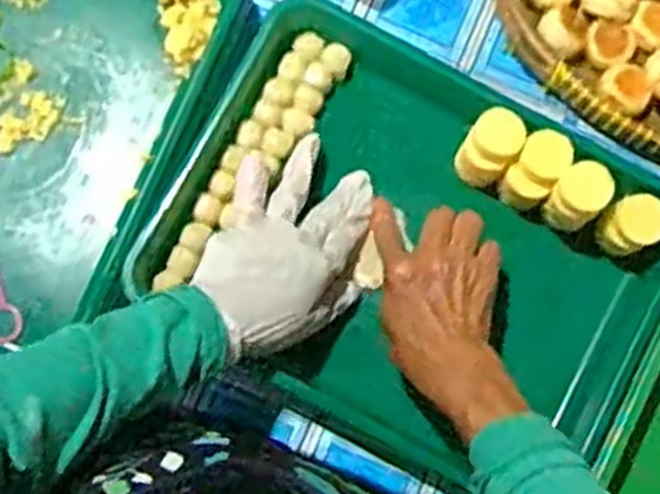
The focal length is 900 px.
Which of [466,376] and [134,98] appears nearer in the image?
[466,376]

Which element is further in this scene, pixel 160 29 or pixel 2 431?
pixel 160 29

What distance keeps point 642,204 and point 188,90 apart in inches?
13.53

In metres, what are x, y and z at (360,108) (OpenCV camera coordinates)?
(0.023, -0.107, 0.702)

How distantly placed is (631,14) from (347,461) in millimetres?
411

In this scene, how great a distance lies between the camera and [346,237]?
0.66 metres

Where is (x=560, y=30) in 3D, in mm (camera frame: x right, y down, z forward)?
(177, -166, 706)

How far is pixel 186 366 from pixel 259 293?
78 mm

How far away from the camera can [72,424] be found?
1.549 feet

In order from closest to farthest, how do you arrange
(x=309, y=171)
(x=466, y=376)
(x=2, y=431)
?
(x=2, y=431) → (x=466, y=376) → (x=309, y=171)

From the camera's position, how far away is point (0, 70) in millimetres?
694

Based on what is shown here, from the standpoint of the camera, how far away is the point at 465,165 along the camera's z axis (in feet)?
2.26

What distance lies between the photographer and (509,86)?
72.7 centimetres

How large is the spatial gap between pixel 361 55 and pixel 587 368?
11.49 inches

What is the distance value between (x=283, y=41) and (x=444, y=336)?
0.27 m

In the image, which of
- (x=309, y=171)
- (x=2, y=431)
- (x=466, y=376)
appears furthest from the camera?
(x=309, y=171)

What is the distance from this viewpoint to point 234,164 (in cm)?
68.1

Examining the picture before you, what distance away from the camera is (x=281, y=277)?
603 millimetres

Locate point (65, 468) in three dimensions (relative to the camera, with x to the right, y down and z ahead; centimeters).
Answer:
(-14.0, 11.8, 47.1)

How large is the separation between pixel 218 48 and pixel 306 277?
0.19 meters

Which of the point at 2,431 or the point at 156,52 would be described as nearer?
the point at 2,431

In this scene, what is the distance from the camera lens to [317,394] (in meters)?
0.67

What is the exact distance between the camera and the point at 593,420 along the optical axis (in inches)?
25.28
